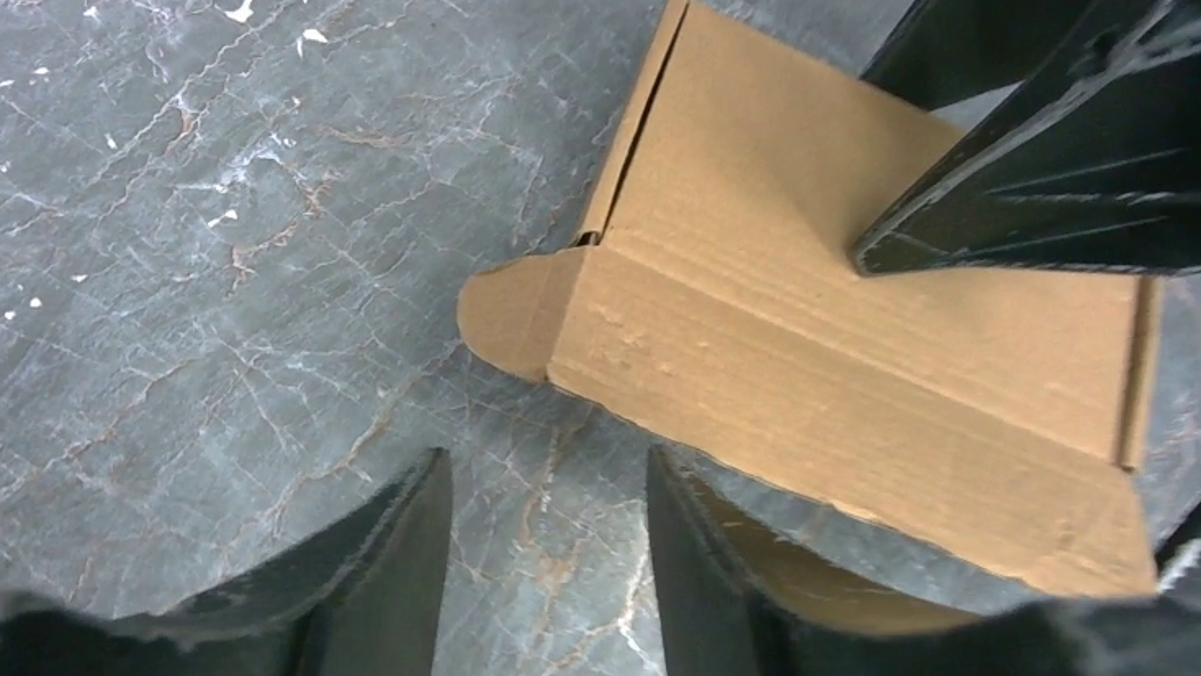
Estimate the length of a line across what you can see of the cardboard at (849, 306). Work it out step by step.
Real span ~ 18.0 cm
Edge pixels: (596, 184), (1141, 447)
Apparent span = sqrt((1141 - 596)**2 + (447 - 184)**2) = 605 px
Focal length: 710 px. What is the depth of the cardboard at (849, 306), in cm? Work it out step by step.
Depth = focal length * real span / apparent span = 710 * 18.0 / 605 = 21.1 cm
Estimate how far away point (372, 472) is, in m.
0.215
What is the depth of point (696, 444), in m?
0.173
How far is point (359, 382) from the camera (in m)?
0.220
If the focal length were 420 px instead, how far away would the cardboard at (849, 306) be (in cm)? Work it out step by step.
Depth = focal length * real span / apparent span = 420 * 18.0 / 605 = 12.5 cm
